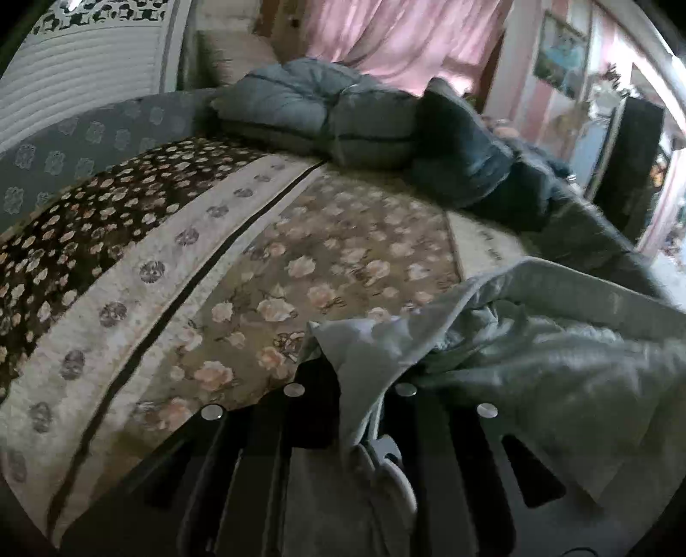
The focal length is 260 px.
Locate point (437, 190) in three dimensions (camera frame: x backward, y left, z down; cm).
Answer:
(-77.3, -30.0, -26.9)

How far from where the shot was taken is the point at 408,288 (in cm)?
42.7

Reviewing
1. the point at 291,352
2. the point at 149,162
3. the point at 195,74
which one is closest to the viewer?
the point at 291,352

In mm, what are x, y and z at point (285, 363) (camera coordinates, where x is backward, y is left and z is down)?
(-283, 65, 101)

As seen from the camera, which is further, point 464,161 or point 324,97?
point 324,97

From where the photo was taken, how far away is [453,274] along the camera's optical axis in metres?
0.486

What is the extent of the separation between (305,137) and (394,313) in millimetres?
732

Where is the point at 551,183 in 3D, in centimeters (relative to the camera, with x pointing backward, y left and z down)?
(-69.1, -75.4, -33.1)

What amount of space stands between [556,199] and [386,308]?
0.845 meters

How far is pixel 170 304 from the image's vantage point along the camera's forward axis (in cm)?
30.3

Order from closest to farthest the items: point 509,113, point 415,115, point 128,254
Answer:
point 128,254
point 415,115
point 509,113

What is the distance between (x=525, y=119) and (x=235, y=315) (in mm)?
2101

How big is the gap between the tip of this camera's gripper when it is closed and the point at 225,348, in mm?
208

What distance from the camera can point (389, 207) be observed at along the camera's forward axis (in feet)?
2.129

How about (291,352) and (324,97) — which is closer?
(291,352)

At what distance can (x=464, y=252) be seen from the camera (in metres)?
0.572

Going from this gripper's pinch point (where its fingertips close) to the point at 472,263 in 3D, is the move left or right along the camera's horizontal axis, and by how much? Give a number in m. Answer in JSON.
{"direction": "right", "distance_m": 0.291}

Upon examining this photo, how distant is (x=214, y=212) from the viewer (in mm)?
492

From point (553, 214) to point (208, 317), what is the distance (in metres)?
1.034

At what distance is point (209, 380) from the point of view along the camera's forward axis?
0.242 m

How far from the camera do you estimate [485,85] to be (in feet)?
4.162

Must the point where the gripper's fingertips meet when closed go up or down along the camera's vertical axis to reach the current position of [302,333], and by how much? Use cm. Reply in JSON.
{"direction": "down", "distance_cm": 3.8}

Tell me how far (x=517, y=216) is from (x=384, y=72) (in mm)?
1304

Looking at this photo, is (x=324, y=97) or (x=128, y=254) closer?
(x=128, y=254)

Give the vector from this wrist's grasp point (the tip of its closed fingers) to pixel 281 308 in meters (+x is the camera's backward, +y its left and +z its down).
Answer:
(-0.214, 0.082, 0.010)

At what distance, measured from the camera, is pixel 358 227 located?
1.778ft

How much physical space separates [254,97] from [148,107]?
1.395 feet
